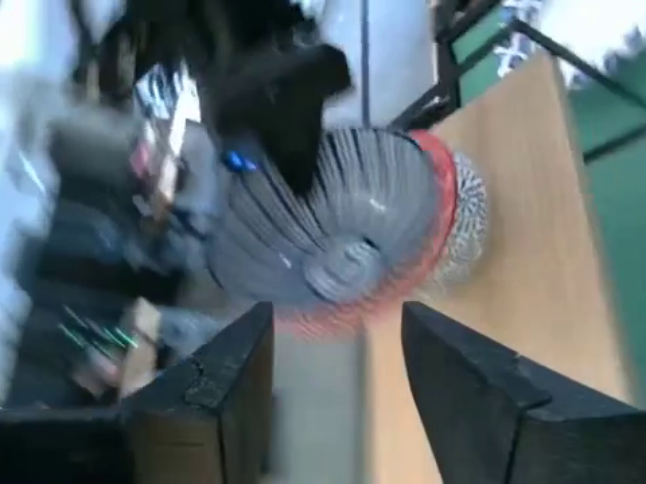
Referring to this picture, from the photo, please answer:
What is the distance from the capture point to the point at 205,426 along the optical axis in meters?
0.052

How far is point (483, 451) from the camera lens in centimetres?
6.9

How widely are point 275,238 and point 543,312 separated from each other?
6.41 inches

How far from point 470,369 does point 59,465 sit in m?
0.060

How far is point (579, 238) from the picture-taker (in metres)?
0.255

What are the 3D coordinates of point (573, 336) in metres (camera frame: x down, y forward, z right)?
(0.052, 0.243, 0.136)

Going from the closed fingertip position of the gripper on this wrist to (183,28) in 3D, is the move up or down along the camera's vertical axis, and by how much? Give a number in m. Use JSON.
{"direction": "up", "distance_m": 0.115}

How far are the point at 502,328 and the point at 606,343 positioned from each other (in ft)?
0.192

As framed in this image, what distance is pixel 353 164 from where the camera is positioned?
231mm

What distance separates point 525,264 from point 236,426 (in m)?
0.255

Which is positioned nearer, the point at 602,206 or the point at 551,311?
the point at 551,311

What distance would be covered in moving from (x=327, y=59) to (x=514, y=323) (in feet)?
0.654

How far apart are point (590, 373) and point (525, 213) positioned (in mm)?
105

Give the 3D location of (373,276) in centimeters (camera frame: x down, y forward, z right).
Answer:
(1.7, 22.2, 2.5)

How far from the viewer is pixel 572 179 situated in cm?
26.7

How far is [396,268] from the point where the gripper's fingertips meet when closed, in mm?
116

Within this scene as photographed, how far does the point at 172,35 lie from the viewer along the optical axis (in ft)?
0.625

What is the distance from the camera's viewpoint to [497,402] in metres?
0.065

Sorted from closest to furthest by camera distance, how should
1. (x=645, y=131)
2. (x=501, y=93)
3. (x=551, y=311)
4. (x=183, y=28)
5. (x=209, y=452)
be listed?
(x=209, y=452) < (x=183, y=28) < (x=551, y=311) < (x=501, y=93) < (x=645, y=131)

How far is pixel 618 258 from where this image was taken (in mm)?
404

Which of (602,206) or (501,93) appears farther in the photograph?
(602,206)

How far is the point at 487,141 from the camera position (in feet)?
1.083

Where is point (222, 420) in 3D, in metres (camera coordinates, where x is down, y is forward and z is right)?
(0.025, 0.060, -0.014)

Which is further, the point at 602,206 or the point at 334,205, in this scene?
the point at 602,206

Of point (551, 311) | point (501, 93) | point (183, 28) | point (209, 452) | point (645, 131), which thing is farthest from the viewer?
point (645, 131)

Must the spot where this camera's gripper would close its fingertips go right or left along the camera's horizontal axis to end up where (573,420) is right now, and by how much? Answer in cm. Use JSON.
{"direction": "right", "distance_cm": 2.6}

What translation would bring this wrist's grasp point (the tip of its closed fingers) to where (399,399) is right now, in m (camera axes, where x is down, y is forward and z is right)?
(0.101, 0.225, 0.054)
